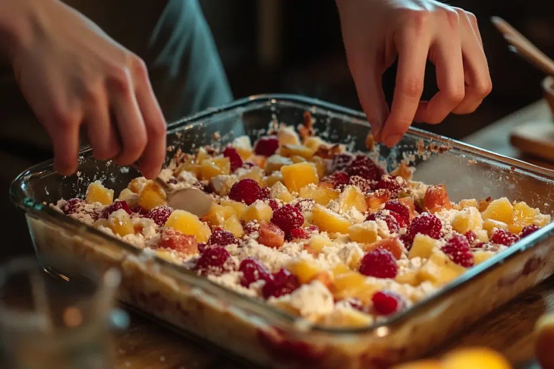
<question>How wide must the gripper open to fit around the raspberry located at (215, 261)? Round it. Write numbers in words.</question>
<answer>Two centimetres</answer>
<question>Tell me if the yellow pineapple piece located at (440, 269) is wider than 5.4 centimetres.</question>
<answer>Nope</answer>
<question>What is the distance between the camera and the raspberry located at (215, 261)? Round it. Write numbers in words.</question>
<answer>Fifty-seven centimetres</answer>
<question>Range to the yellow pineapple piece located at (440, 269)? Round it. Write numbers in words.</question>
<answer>Fifty-six centimetres</answer>
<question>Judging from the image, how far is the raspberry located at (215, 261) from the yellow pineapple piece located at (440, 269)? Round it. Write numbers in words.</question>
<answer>Twelve centimetres</answer>
